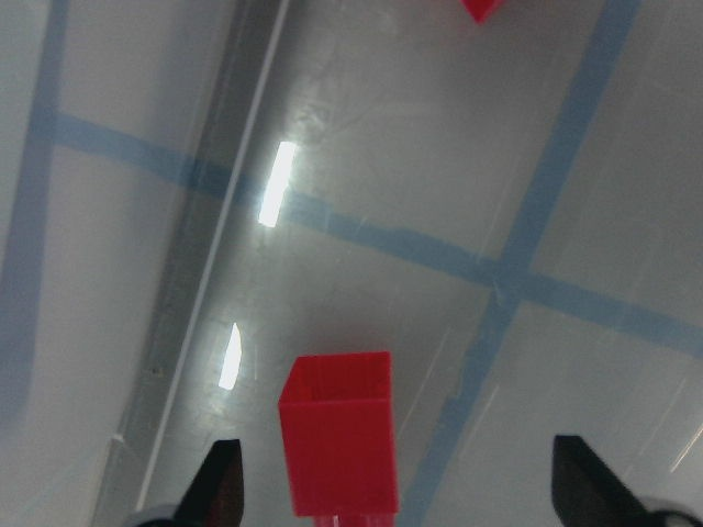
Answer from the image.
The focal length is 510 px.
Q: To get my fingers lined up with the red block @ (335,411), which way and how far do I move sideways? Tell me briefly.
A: Just about 0.7 in left.
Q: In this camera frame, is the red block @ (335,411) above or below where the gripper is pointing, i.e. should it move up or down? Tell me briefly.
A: Needs to go up.
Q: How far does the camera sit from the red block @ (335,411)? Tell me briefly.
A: Maybe 5.3 in.
